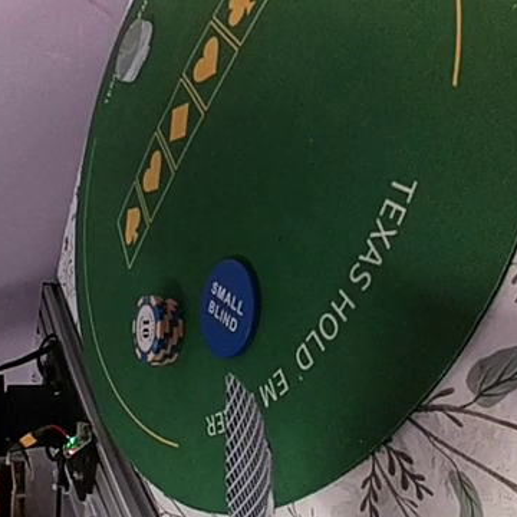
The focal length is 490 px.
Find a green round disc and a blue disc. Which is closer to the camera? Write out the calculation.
Green round disc: at (329, 127), depth ≈ 19.0 cm
Blue disc: at (230, 309), depth ≈ 23.3 cm
Depths: 19.0 < 23.3
Closer: green round disc
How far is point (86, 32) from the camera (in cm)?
49.9
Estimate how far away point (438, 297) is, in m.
0.147
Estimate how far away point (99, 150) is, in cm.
45.2
